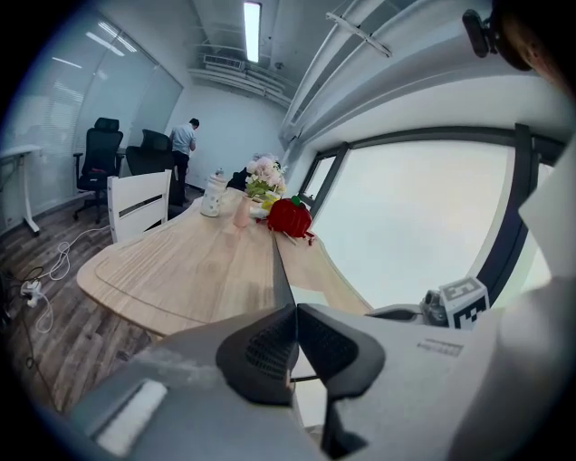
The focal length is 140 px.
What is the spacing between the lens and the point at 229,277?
294 mm

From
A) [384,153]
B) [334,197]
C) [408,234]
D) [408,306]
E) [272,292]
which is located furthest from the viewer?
[334,197]

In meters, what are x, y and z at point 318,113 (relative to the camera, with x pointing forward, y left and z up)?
(1.617, -0.436, 1.712)

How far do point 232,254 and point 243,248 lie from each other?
0.06 meters

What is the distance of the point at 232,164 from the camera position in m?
3.00

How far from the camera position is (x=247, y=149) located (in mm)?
2951

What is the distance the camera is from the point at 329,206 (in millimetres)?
1590

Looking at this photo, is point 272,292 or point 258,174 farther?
point 258,174

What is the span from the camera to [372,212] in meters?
0.97

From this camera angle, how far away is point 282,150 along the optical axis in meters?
3.10

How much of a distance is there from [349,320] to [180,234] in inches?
17.78

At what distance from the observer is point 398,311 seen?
6.78 inches

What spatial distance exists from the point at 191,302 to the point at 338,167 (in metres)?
1.79

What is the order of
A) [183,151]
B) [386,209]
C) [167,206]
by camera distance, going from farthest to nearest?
[183,151] > [386,209] > [167,206]

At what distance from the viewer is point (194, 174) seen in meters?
2.89

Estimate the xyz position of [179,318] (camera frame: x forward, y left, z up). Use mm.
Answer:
(160, 173, -139)

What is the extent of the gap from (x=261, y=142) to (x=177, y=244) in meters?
3.44

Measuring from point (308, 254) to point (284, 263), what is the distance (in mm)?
172

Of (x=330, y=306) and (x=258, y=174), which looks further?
(x=258, y=174)

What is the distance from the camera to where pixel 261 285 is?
313 mm

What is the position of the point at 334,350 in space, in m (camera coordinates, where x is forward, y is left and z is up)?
(0.059, -0.026, -0.068)

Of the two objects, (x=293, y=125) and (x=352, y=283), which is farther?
(x=293, y=125)

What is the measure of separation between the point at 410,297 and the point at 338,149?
180.7 cm
